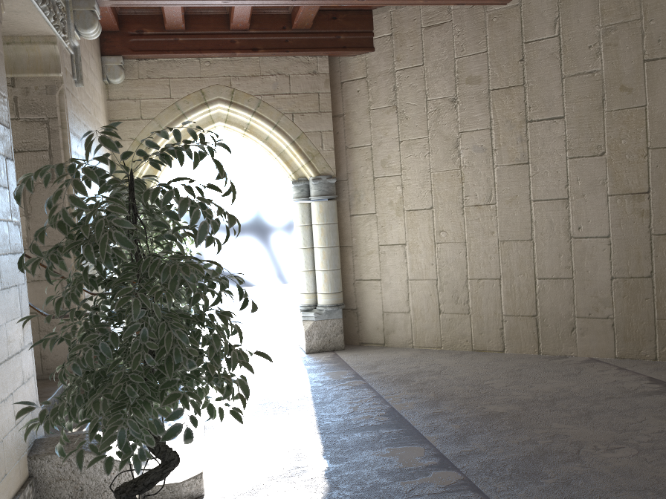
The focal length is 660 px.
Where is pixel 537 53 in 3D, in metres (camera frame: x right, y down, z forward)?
(1.73, -1.67, 5.65)

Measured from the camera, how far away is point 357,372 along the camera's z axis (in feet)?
18.3

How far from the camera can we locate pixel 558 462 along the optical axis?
128 inches

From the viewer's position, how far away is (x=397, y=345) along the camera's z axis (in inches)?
259

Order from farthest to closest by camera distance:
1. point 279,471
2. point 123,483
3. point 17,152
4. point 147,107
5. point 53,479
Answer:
point 147,107 > point 17,152 > point 279,471 > point 53,479 > point 123,483

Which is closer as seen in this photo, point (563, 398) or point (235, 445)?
point (235, 445)

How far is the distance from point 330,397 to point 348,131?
3.00 metres

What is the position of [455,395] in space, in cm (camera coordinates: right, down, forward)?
(87, 104, 465)

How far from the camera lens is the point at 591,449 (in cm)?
341

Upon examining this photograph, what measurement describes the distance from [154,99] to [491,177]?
3.22 meters

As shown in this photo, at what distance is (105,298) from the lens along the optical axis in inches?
79.1

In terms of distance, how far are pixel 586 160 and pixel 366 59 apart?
2368 millimetres

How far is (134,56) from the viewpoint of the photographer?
6.11 meters

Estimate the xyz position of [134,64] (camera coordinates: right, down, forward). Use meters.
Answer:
(-1.85, -1.73, 6.23)

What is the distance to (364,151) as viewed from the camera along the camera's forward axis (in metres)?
6.65

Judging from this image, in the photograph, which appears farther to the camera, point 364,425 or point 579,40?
point 579,40

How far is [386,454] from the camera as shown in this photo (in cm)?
354

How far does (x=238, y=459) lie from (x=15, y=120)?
8.20 ft

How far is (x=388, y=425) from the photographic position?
406cm

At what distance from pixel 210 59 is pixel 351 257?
7.82 feet

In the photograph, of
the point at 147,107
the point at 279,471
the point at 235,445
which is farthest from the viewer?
the point at 147,107

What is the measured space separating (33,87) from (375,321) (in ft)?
12.7

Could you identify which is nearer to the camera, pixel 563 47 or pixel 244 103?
pixel 563 47
